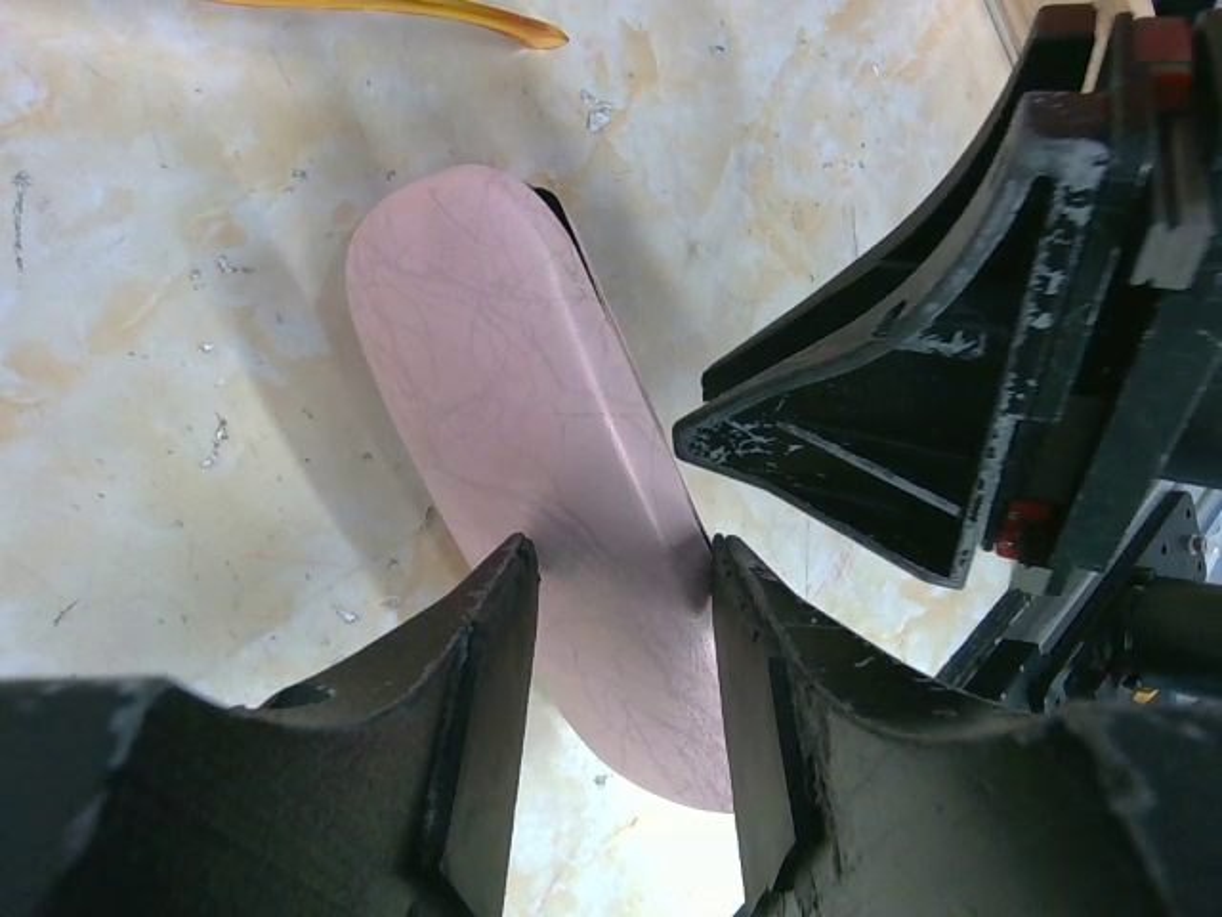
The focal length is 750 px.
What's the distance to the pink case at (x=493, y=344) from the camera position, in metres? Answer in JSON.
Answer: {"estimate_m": 0.134}
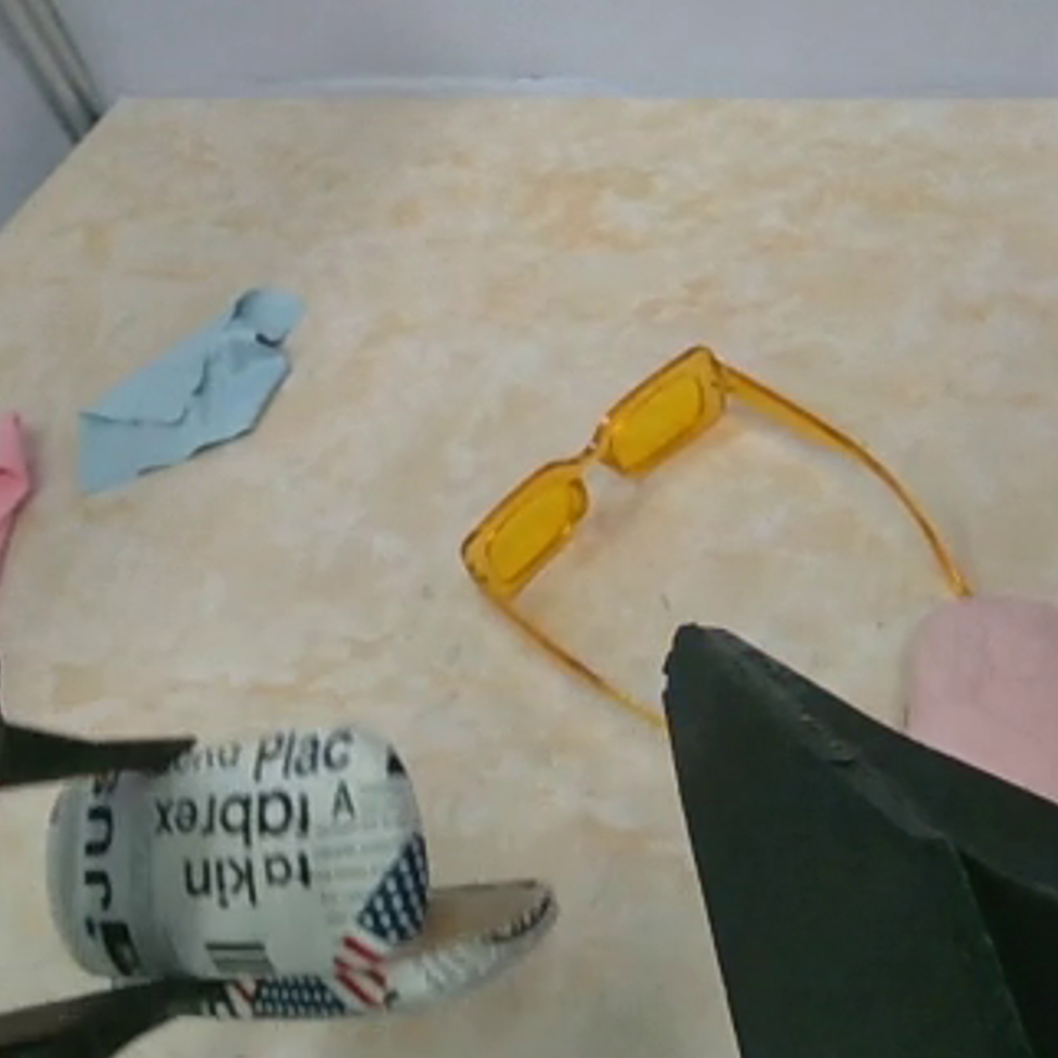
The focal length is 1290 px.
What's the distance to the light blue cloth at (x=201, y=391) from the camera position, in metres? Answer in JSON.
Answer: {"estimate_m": 0.719}
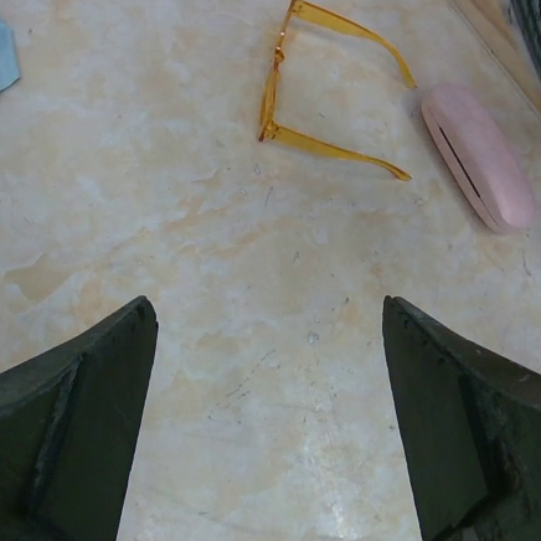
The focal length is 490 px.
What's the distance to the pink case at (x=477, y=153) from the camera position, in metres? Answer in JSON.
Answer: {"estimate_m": 0.438}
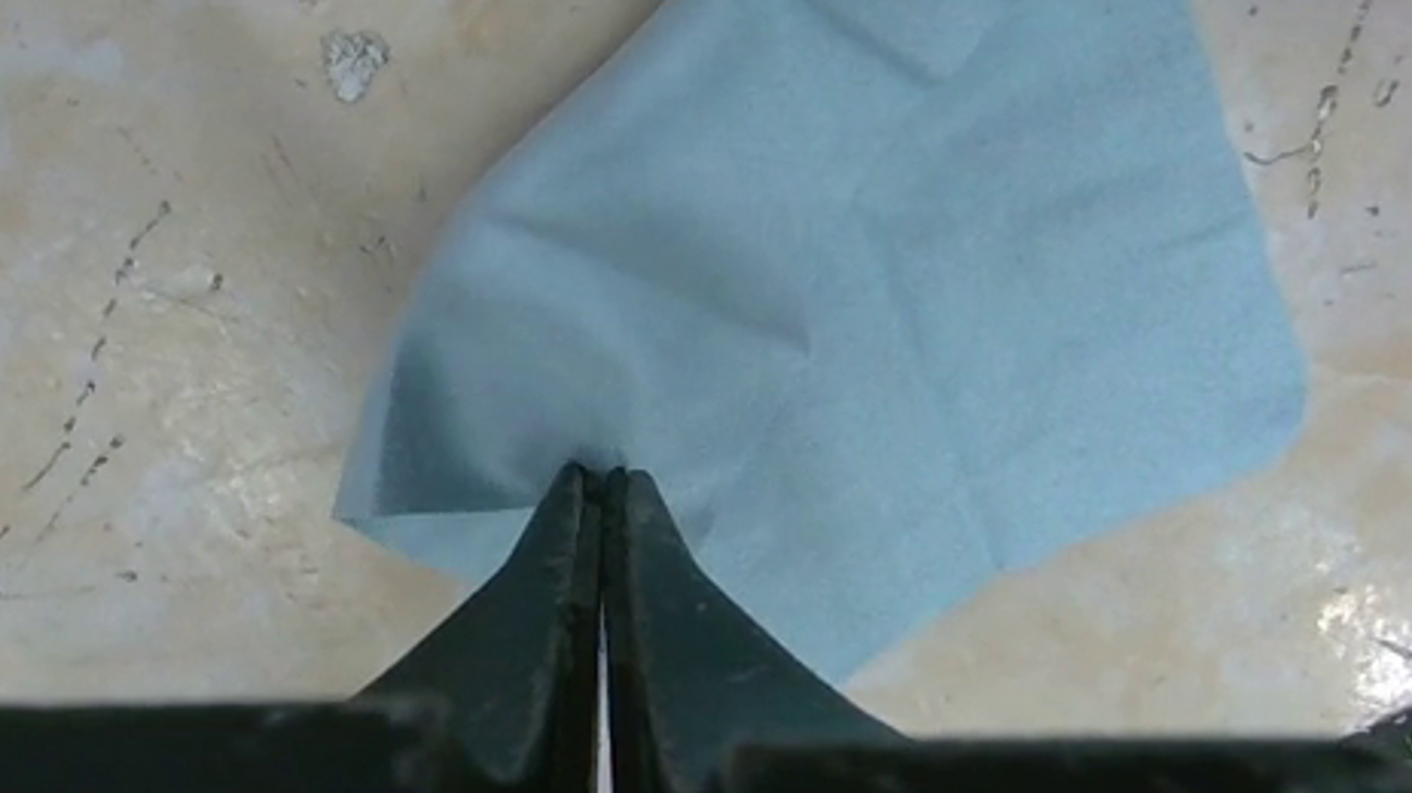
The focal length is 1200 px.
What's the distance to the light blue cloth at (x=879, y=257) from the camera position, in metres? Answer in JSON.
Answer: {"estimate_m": 0.162}
